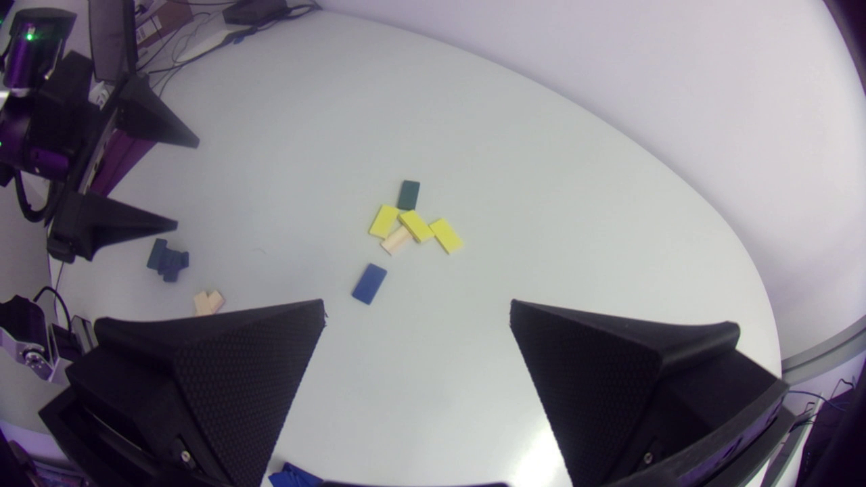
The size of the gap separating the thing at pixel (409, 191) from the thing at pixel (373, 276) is 78mm.
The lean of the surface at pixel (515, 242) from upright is 90°.
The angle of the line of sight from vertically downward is 27°.
